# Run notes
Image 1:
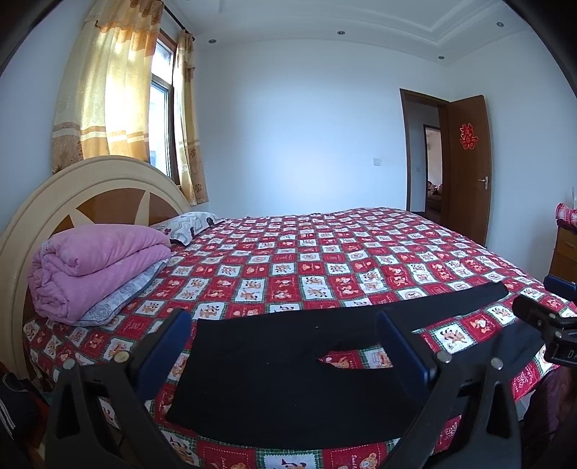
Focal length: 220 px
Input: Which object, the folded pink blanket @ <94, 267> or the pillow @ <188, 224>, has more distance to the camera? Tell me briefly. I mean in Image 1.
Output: The more distant is the pillow.
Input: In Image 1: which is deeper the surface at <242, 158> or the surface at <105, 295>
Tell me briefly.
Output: The surface at <242, 158> is the farther one.
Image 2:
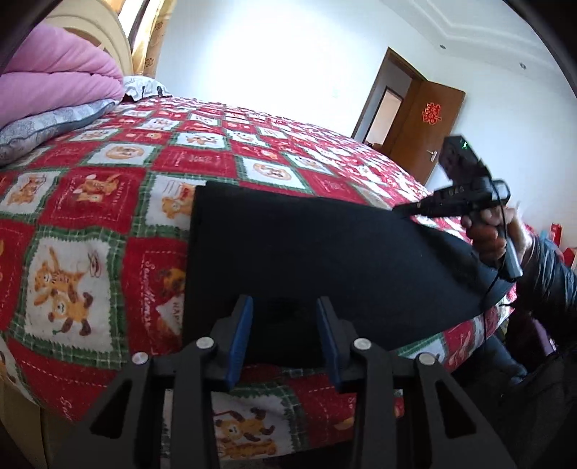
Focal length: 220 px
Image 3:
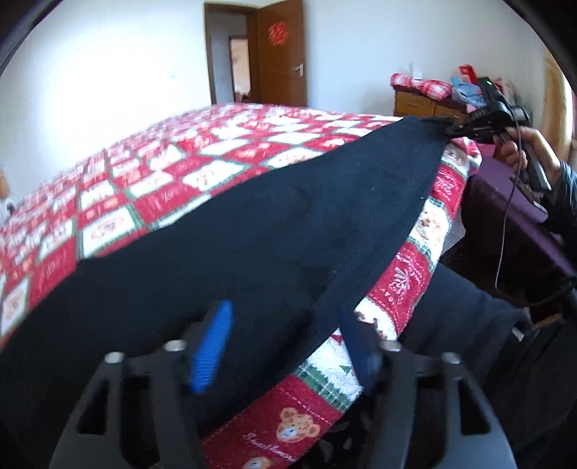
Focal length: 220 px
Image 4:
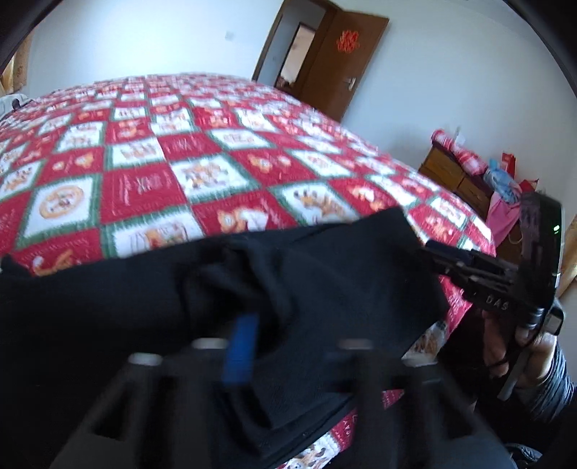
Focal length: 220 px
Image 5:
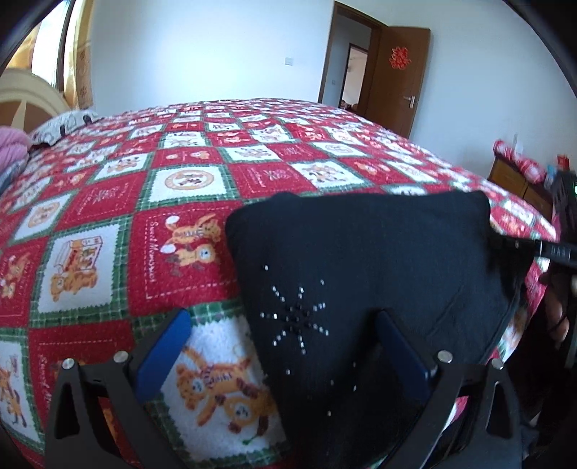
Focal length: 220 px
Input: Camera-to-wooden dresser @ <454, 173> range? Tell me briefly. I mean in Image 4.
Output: Roughly 1158 millimeters from the viewpoint.
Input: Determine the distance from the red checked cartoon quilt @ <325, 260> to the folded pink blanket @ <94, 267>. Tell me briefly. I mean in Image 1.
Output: Around 784 millimeters.
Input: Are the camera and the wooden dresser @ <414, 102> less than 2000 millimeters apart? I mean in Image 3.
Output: yes
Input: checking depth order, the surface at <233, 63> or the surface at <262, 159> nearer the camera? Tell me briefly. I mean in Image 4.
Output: The surface at <262, 159>, it seems.
